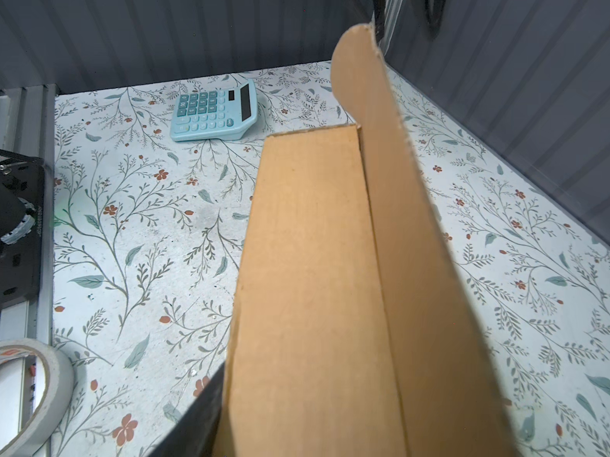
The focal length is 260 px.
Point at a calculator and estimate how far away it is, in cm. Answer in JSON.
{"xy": [216, 113], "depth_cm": 44.6}
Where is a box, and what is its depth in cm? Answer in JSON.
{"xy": [327, 316], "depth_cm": 7.4}
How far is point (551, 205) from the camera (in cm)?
44.9
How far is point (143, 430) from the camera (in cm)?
22.3
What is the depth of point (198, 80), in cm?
53.6
